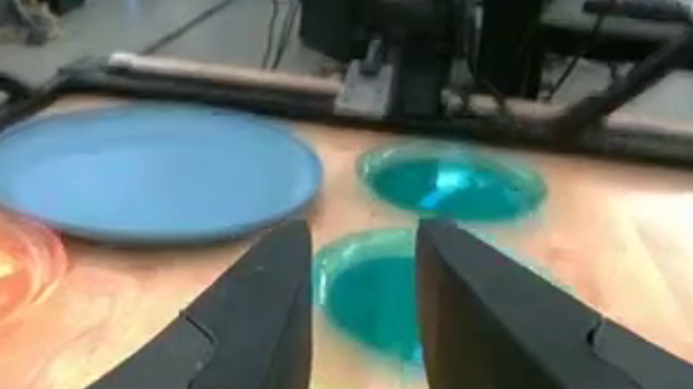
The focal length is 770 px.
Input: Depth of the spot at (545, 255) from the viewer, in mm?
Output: 557
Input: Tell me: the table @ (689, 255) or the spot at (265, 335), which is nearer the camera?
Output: spot at (265, 335)
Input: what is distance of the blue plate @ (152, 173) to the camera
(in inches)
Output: 23.4
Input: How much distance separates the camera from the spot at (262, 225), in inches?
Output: 20.6
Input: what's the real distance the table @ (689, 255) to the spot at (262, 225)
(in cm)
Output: 31.7
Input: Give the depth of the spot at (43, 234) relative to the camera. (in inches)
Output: 18.7
